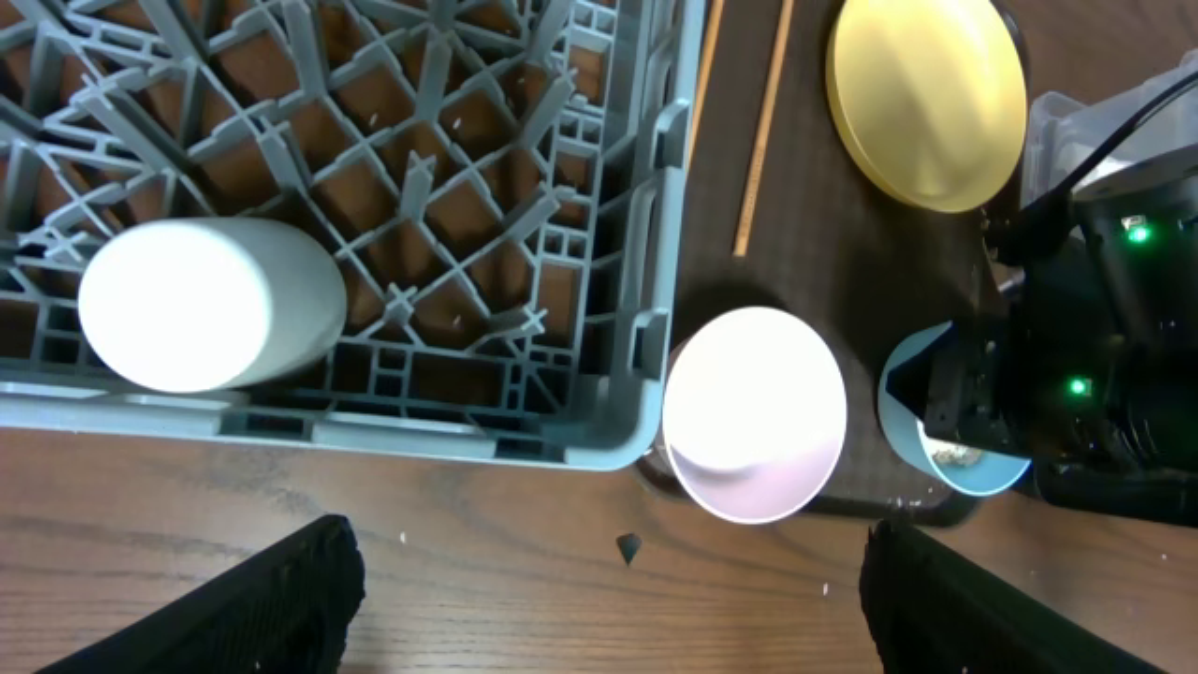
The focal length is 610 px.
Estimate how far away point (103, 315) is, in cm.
18.8
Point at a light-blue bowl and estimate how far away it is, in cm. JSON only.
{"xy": [983, 478], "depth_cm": 39.6}
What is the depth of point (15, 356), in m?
0.253
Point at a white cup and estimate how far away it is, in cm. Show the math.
Pixel: (210, 291)
Edge pixels: (209, 220), (216, 388)
Size in pixels = √((216 − 209)² + (388 − 220)²) = 168 px
Physical size ≈ 5.6 cm
Depth = focal length × physical size ÷ size in pixels = 610 × 5.6 ÷ 168 = 20.3 cm
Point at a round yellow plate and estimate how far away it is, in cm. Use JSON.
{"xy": [925, 72], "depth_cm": 44.9}
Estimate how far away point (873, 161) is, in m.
0.424
